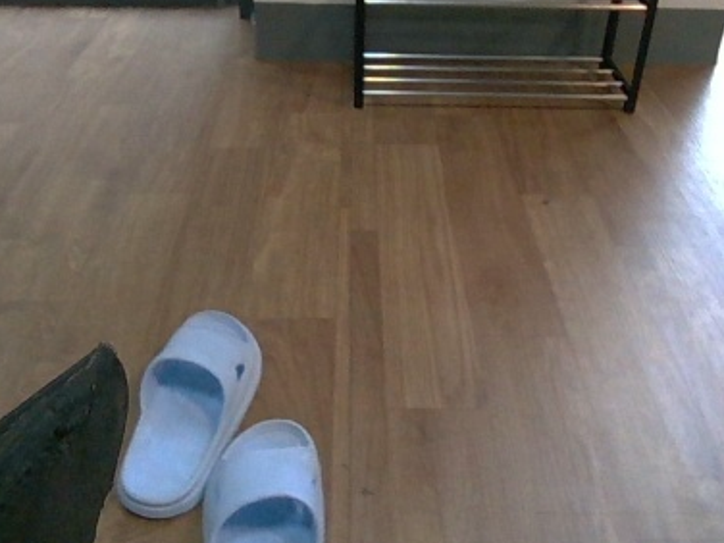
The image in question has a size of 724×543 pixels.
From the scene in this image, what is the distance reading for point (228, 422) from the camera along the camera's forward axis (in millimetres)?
734

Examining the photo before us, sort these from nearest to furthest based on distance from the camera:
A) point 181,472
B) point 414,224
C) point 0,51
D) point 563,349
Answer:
1. point 181,472
2. point 563,349
3. point 414,224
4. point 0,51

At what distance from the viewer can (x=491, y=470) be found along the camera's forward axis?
72.8 centimetres

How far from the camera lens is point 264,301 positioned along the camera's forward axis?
3.018ft

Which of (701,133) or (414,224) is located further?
(701,133)

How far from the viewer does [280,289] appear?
0.937 m

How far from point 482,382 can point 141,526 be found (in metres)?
0.361

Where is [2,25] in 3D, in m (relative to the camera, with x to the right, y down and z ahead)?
(-0.854, -0.584, 1.779)

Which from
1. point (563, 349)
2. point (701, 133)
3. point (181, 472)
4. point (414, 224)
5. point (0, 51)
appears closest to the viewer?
point (181, 472)

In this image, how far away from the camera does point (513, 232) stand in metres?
1.046

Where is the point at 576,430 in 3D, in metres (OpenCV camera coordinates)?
(0.211, 0.155, 0.766)

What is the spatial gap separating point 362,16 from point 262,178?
427mm

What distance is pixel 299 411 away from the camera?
2.573ft

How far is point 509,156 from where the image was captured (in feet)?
4.040

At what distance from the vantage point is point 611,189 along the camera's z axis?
114.3 cm

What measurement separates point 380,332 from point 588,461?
26.3cm

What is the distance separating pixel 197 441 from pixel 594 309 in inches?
18.93

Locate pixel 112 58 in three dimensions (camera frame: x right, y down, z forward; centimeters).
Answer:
(-52.7, -45.0, 159.2)

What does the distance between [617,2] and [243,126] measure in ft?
2.417

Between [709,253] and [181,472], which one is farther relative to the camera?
[709,253]

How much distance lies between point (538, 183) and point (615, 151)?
18.3 centimetres

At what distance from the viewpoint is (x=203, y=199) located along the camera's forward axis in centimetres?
111.3

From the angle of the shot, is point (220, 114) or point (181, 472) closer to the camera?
point (181, 472)
